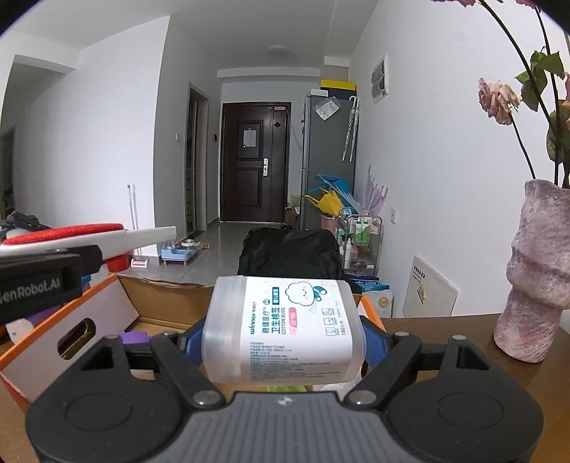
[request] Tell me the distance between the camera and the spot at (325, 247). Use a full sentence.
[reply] The distance between the lens and the spot at (325, 247) is 1.33 m.
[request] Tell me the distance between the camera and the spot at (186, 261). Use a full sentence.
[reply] The distance between the lens and the spot at (186, 261) is 2.58 m.
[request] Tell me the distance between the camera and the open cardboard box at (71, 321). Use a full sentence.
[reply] The distance between the lens and the open cardboard box at (71, 321) is 0.21 m.
